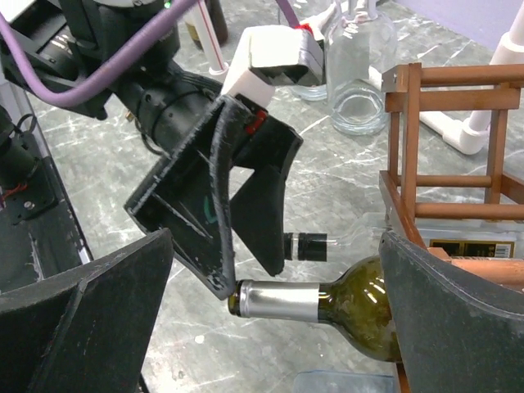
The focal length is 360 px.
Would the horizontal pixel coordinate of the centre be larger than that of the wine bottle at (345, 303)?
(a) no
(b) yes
(a)

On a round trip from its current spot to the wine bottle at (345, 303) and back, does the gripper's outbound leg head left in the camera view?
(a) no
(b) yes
(a)

